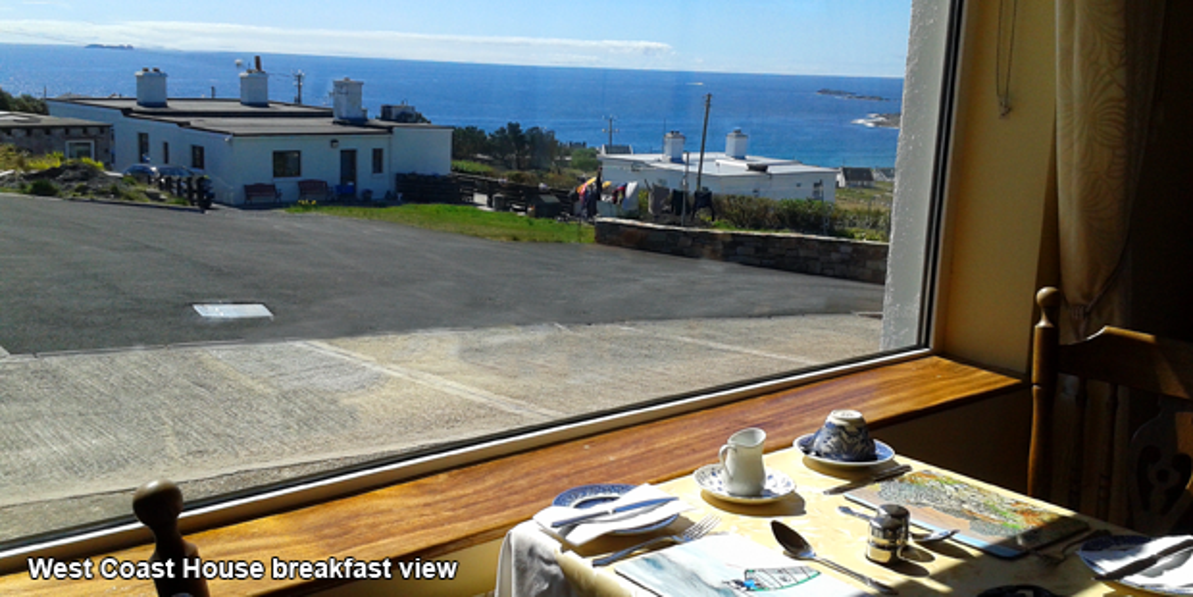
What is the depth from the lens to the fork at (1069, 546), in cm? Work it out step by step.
Opposite edges: (1041, 561), (1112, 531)
Physical size across the view ≈ 13.2 cm
Apparent size = √((1112 − 1041)² + (561 − 531)²) = 77 px
Focal length ≈ 980 px
Depth = focal length × physical size / apparent size = 980 × 13.2 / 77 = 168.0 cm
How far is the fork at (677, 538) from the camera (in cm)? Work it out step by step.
Opposite edges: (593, 566), (719, 519)
Physical size across the view ≈ 23.2 cm
Apparent size = √((719 − 593)² + (566 − 519)²) = 134 px
Depth = focal length × physical size / apparent size = 980 × 23.2 / 134 = 169.7 cm
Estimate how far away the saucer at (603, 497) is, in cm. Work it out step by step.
Opposite edges: (552, 502), (675, 517)
Physical size across the view ≈ 22.8 cm
Apparent size = √((675 − 552)² + (517 − 502)²) = 124 px
Depth = focal length × physical size / apparent size = 980 × 22.8 / 124 = 180.2 cm
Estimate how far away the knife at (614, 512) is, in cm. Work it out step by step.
Opposite edges: (550, 523), (677, 499)
Physical size across the view ≈ 22.8 cm
Apparent size = √((677 − 550)² + (523 − 499)²) = 129 px
Depth = focal length × physical size / apparent size = 980 × 22.8 / 129 = 173.2 cm
